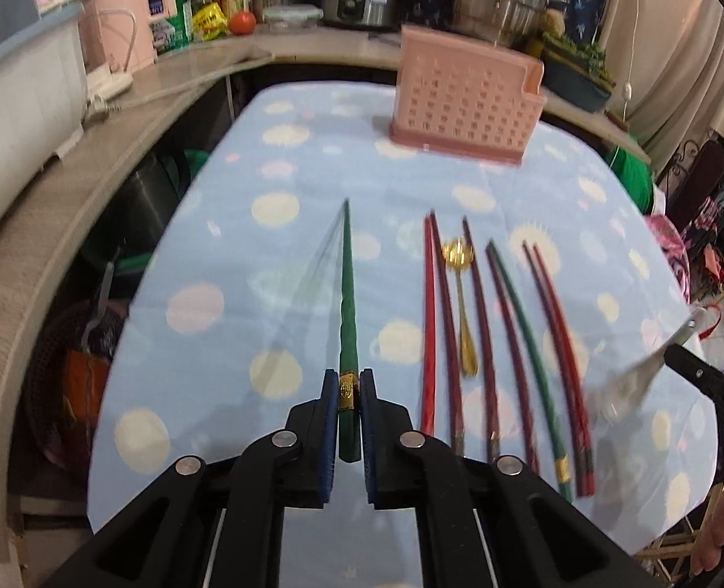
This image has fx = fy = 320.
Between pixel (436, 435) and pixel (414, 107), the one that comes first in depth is pixel (436, 435).
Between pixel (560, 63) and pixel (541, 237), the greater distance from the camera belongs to pixel (560, 63).
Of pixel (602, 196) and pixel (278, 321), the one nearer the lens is pixel (278, 321).
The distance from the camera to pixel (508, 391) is 20.3 centimetres.
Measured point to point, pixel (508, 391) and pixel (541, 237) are 17.8 centimetres apart.
